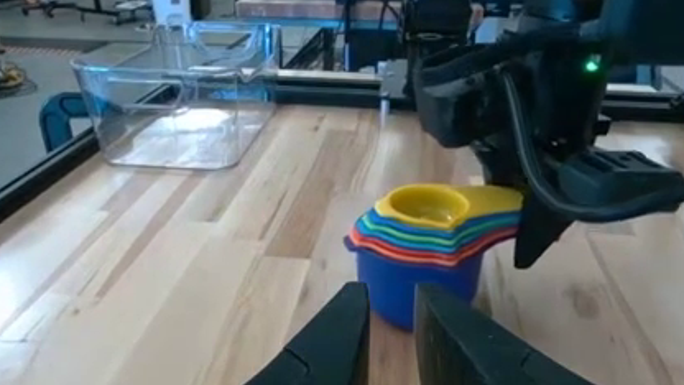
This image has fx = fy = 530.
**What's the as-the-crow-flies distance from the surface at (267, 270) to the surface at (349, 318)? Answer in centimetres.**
Approx. 32.7 cm

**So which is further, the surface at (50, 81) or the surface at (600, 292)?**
The surface at (50, 81)

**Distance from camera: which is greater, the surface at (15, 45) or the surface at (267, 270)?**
The surface at (15, 45)

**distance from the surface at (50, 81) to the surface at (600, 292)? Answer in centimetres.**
Approx. 408.9 cm

